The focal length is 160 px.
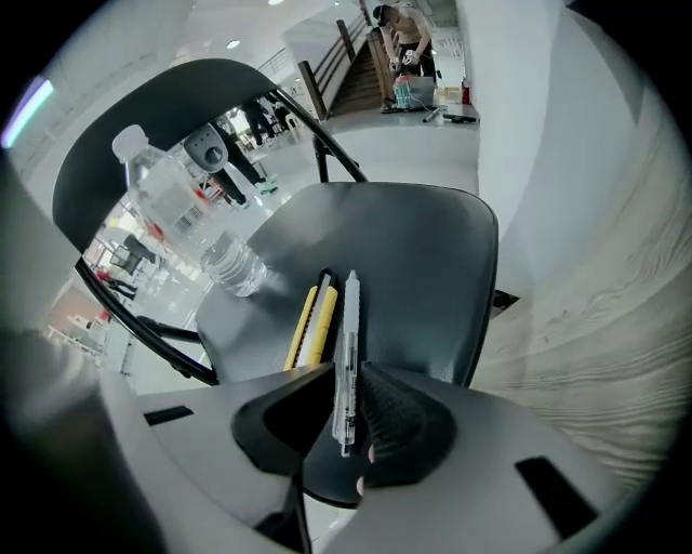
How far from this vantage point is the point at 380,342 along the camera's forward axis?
0.416 feet

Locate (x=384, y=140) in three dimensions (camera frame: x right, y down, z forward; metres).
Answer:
(0.328, -1.195, 1.133)

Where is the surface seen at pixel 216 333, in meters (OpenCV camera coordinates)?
(-0.185, 0.079, 0.191)

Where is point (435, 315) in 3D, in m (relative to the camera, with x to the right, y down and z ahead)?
(0.074, 0.030, 0.124)

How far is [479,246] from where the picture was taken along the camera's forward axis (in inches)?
5.54

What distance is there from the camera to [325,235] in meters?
0.220

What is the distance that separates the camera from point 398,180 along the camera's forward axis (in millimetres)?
1020

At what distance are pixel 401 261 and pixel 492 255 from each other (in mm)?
97

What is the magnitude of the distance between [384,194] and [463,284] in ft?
0.584

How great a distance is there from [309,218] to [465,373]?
0.930 ft

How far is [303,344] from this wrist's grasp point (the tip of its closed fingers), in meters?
0.039

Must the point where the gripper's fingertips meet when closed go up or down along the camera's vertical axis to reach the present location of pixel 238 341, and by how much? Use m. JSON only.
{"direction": "down", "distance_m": 0.023}

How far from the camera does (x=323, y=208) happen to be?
0.265 meters

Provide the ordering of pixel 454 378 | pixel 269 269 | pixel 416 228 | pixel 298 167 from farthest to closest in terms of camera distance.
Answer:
pixel 298 167, pixel 269 269, pixel 416 228, pixel 454 378

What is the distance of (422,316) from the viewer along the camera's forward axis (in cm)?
12.7

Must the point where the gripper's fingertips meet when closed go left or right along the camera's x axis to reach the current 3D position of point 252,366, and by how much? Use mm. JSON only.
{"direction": "left", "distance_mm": 94}

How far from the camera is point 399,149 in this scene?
3.623ft

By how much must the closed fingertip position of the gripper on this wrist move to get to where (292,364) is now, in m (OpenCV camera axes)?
(-0.042, 0.024, 0.027)

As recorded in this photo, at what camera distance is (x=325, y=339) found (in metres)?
0.136

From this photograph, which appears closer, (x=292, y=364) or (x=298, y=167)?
(x=292, y=364)

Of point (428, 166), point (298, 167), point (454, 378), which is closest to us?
point (454, 378)

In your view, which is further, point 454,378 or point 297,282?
point 297,282

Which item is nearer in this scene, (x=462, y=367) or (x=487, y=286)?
(x=462, y=367)

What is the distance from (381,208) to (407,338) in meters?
0.174

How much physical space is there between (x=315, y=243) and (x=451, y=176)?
3.826ft

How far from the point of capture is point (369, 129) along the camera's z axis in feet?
3.803
